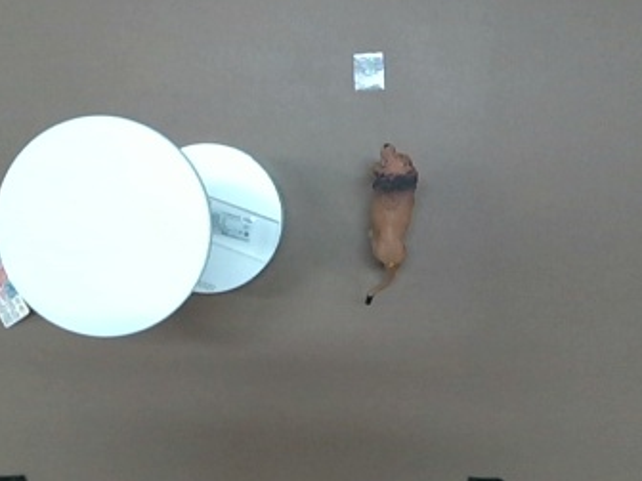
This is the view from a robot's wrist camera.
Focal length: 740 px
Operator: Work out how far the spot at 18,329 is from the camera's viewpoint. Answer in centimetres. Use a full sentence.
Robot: From the viewpoint of this photo, the spot at 18,329 is 61.4 centimetres away.
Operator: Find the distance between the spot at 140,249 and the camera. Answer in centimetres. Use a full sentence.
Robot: The spot at 140,249 appears at a camera distance of 38.7 centimetres.
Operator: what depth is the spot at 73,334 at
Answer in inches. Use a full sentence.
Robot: Measured from the camera, the spot at 73,334 is 24.2 inches away.
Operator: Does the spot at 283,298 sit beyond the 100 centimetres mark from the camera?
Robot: nope
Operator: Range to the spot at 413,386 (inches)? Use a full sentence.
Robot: The range from the camera to the spot at 413,386 is 24.3 inches.
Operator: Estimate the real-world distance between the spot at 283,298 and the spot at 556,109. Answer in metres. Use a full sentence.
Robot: The estimated distance from the spot at 556,109 to the spot at 283,298 is 0.270 metres.
